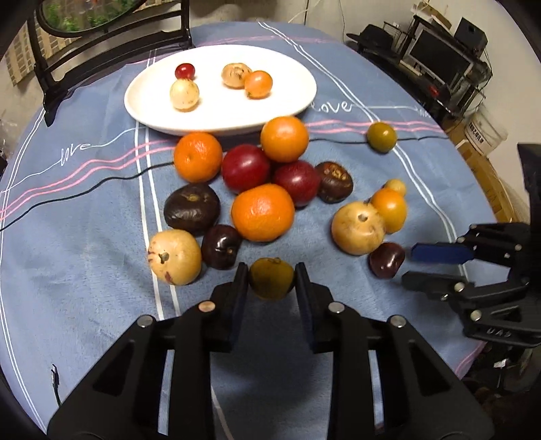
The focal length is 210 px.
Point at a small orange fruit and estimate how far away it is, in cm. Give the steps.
Pixel: (262, 211)
Edges: (234, 225), (293, 203)
Size in the image = √((293 - 234)² + (225 - 203)²) = 63 px
Actual size ≈ 4.4 cm
Depth = focal length · actual size / size in the image = 210 · 4.4 / 63 = 14.7 cm
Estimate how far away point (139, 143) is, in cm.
18.5
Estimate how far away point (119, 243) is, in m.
0.14
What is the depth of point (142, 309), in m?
0.12
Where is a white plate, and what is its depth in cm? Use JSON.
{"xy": [224, 110], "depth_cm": 22.1}
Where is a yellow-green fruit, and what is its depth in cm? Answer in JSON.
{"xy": [271, 275], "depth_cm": 11.3}
